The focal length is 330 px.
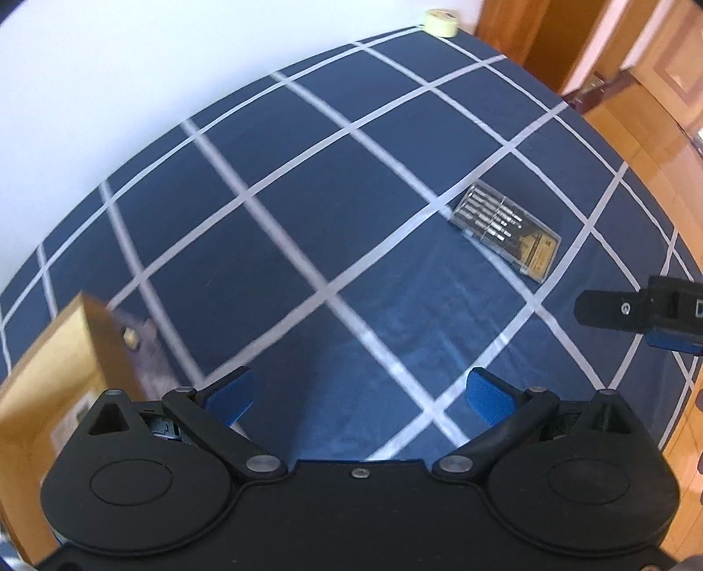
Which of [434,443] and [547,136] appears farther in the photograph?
[547,136]

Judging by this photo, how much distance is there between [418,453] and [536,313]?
184 millimetres

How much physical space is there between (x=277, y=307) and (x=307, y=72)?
0.365 meters

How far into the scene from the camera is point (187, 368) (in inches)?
11.21

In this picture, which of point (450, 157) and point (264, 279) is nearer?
point (264, 279)

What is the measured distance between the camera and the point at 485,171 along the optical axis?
1.174 ft

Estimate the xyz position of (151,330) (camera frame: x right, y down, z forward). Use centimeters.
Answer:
(-21.3, 4.1, 29.0)

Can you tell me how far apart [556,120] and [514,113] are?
8.3 cm

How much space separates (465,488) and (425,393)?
0.238 meters

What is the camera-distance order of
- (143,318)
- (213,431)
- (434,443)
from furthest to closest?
(143,318) > (434,443) > (213,431)

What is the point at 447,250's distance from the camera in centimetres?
32.4

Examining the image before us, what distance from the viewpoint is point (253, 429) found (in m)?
0.269

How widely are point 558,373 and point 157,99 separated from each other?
59.5cm

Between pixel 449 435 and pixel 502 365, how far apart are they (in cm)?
8.5

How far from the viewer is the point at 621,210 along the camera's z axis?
0.353 metres

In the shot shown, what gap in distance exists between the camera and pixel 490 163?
36.2 cm

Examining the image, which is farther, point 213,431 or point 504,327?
point 504,327

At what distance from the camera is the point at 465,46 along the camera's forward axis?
0.454 m

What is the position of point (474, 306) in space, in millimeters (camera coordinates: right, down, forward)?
(114, 15, 307)

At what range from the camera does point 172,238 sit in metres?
0.327

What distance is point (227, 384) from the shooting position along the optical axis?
11.0cm

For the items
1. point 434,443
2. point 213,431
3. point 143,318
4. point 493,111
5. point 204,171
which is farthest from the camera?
point 493,111

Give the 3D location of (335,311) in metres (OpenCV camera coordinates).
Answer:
(-0.021, 0.019, 0.304)
